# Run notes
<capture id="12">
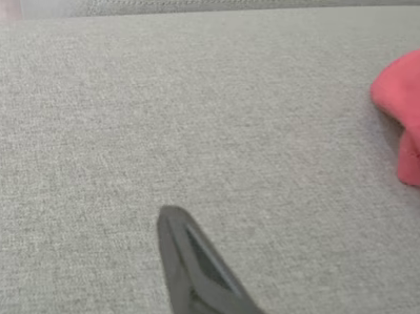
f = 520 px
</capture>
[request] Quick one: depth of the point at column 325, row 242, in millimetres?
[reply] About 206 mm.
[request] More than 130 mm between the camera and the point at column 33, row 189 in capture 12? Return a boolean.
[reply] True
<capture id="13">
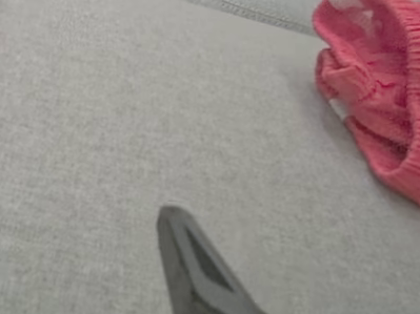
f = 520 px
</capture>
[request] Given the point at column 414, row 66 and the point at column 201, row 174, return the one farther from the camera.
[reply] It would be the point at column 414, row 66.
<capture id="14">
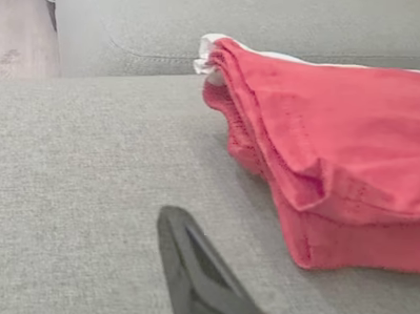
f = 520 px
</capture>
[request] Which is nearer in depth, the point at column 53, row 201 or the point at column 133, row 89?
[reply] Closer: the point at column 53, row 201
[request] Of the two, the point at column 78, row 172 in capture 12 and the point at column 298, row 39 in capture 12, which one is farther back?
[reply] The point at column 298, row 39 in capture 12, by depth.
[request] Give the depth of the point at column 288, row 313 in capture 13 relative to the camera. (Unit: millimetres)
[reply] The point at column 288, row 313 in capture 13 sits about 183 mm away.
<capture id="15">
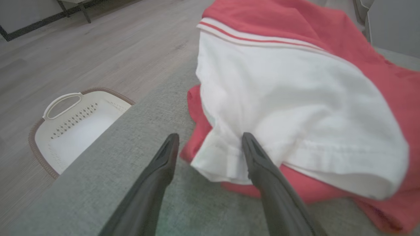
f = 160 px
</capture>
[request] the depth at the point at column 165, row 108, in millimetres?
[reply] The camera is 153 mm from the point at column 165, row 108.
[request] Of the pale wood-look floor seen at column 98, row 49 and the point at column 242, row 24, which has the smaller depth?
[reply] The closer one is the point at column 242, row 24.
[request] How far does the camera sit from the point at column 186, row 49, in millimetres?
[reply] The camera is 916 mm from the point at column 186, row 49.
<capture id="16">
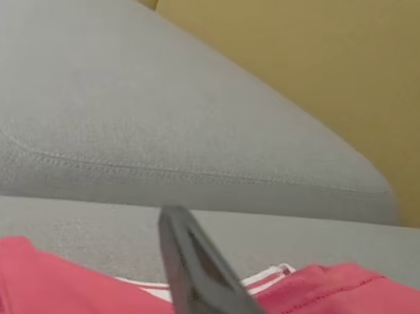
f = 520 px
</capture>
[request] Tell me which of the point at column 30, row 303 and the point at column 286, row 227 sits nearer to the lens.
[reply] The point at column 30, row 303 is in front.
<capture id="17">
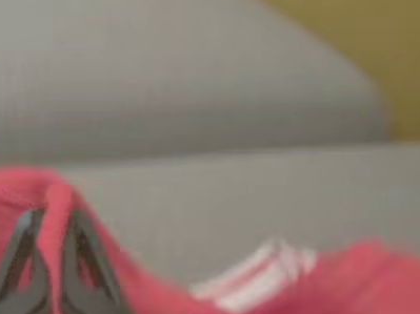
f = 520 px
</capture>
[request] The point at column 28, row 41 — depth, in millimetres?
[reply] Looks like 470 mm.
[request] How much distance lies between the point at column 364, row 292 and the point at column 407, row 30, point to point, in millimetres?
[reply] ~558 mm
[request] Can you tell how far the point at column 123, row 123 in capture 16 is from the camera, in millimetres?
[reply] 579 mm from the camera.
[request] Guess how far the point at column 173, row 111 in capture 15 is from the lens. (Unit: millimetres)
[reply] The depth is 150 mm.
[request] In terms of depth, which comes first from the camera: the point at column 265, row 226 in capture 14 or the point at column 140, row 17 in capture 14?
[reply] The point at column 265, row 226 in capture 14 is closest.
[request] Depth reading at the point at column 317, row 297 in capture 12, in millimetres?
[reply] 185 mm.
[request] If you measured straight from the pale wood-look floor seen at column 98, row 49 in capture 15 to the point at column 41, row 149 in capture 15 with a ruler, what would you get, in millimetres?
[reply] Close to 774 mm.
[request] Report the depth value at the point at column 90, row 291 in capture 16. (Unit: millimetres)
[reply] Roughly 189 mm from the viewpoint.
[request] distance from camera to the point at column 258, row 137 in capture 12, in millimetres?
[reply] Close to 255 mm.
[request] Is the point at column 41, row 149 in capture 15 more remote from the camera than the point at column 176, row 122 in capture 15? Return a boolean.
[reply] True
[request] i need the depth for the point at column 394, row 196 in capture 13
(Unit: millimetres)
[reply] The depth is 265 mm.
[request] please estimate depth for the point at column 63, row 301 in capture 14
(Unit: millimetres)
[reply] That's 193 mm.
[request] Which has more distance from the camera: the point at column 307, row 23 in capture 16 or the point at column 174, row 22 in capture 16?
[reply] The point at column 174, row 22 in capture 16 is the more distant one.
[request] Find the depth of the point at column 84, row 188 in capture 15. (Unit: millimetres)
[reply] Depth: 112 mm.
